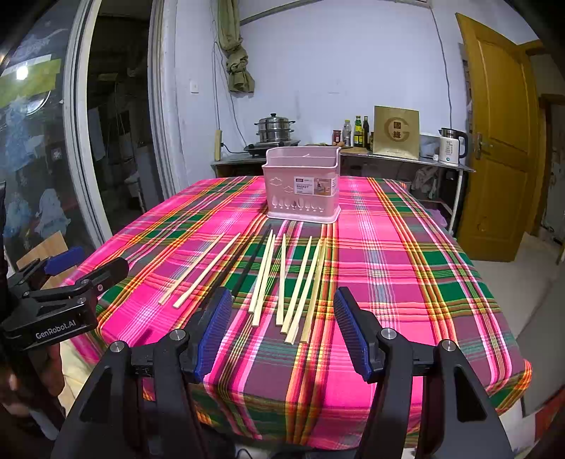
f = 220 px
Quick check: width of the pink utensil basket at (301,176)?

144 millimetres

